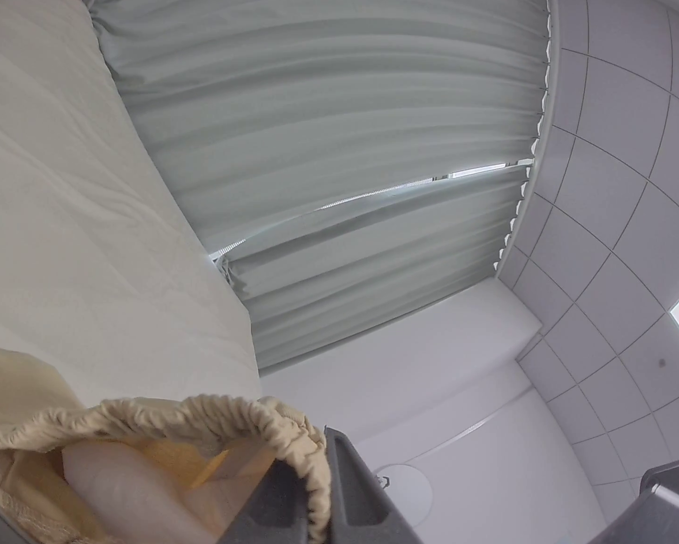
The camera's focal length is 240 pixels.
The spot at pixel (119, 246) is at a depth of 47.0 centimeters.
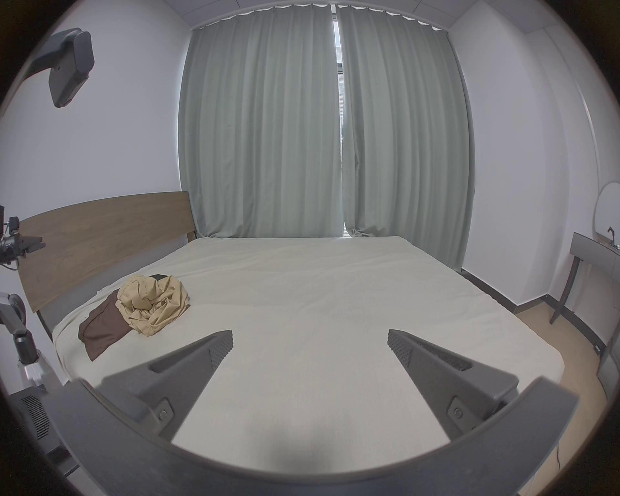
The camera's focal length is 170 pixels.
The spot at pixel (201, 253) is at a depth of 105.9 centimeters.
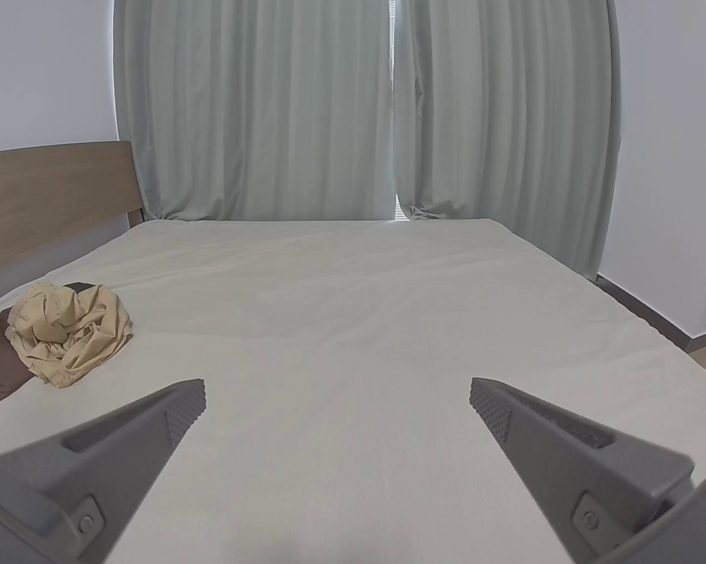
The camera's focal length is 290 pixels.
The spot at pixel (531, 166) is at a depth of 130.2 centimeters.
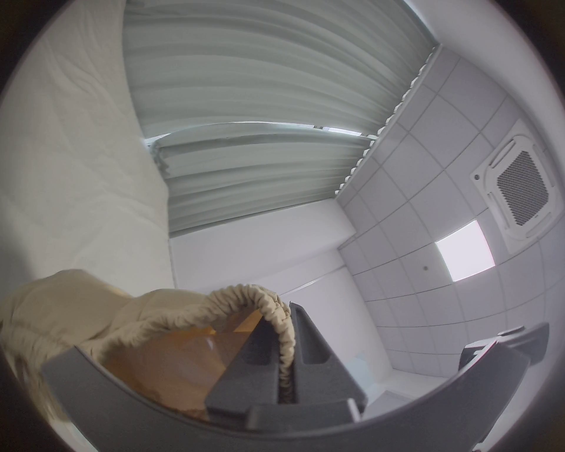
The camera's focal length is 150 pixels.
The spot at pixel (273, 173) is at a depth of 168.2 centimeters.
